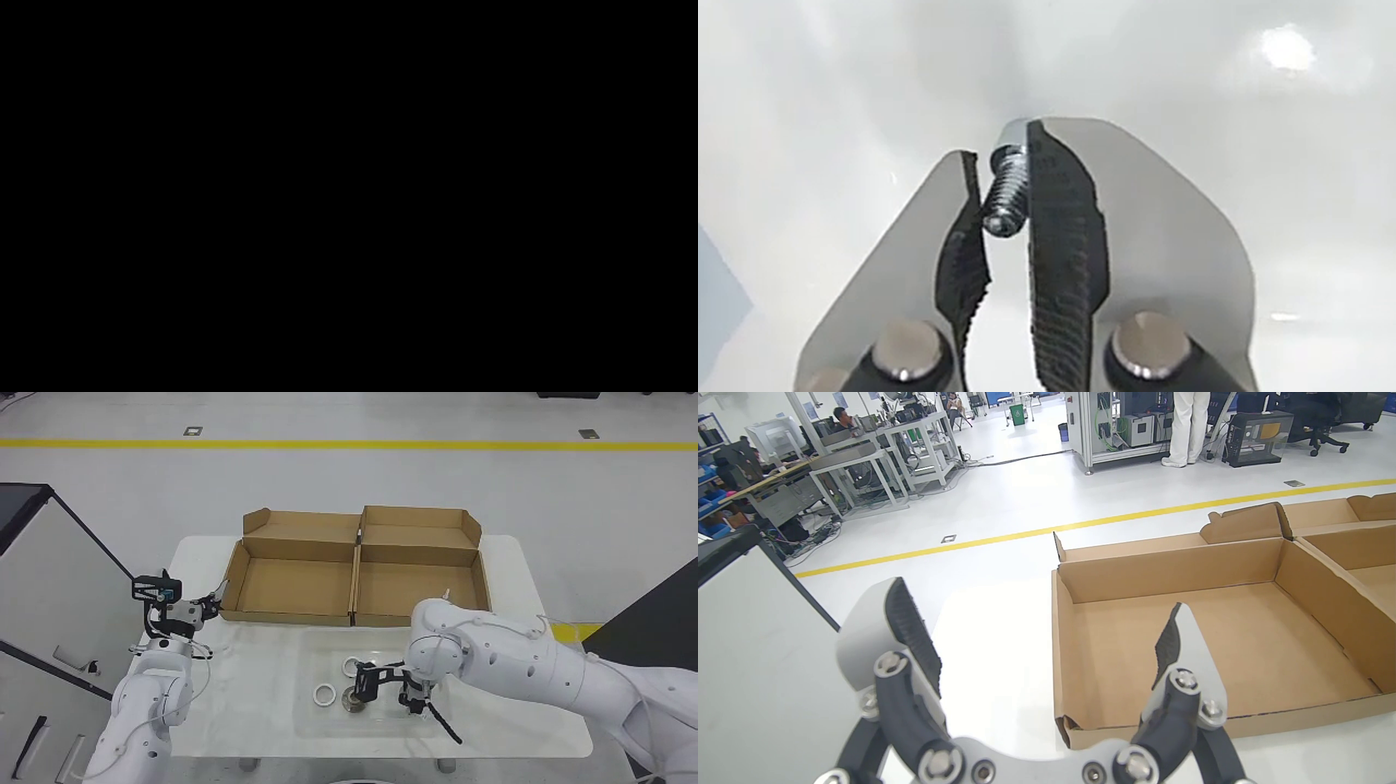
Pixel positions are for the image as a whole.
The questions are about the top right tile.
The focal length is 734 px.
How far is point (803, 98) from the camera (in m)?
0.138
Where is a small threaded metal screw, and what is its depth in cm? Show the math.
Position in the image: (1006, 193)
Edges: (1005, 142), (1005, 238)
Size in the image = 238 − 142 = 96 px
Physical size ≈ 1.8 cm
Depth = focal length × physical size / size in the image = 734 × 1.8 / 96 = 13.8 cm
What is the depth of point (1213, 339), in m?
0.095
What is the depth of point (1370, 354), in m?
0.165
